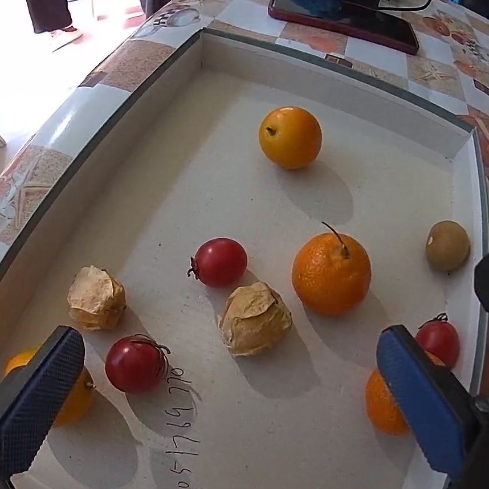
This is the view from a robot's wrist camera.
Prompt: Between the claim that the red tomato at pixel <220, 261> is further left than the phone at pixel <322, 11> and the claim that the phone at pixel <322, 11> is further left than the red tomato at pixel <220, 261>, which is correct, the first claim or the second claim?
Response: the first claim

Prompt: When swapping the red tomato at pixel <220, 261> and the phone at pixel <322, 11>, which object travels toward the left of the frame: the phone at pixel <322, 11> or the red tomato at pixel <220, 261>?
Response: the phone

Prompt: Scanning upward from the bottom edge of the image, which of the red tomato at pixel <220, 261> or the phone at pixel <322, 11> do you hit first?
Response: the red tomato

Prompt: Suppose the image is mirrored top-to-bottom; is the orange at pixel <290, 137> then positioned higher in it than the red tomato at pixel <220, 261>?
Response: no

